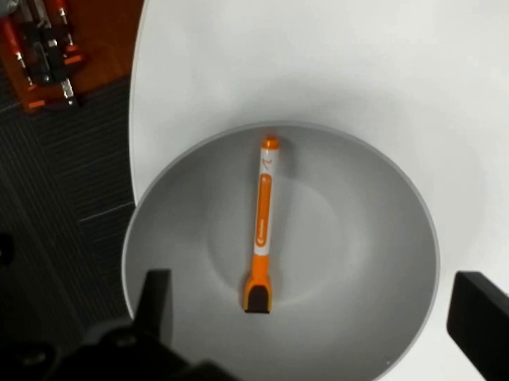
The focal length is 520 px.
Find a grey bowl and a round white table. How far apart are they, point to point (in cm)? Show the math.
Grey bowl: at (355, 244), depth ≈ 33.6 cm
Round white table: at (505, 117), depth ≈ 30.8 cm
Difference in the image plane ≈ 11.2 cm
Depth difference = 33.6 − 30.8 = 2.8 cm
Straight-line distance = √(difference in the image plane² + depth difference²) = √(11.2² + 2.8²) = 11.5 cm
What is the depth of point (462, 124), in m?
0.311
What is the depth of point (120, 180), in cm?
108.8
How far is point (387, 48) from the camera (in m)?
0.298
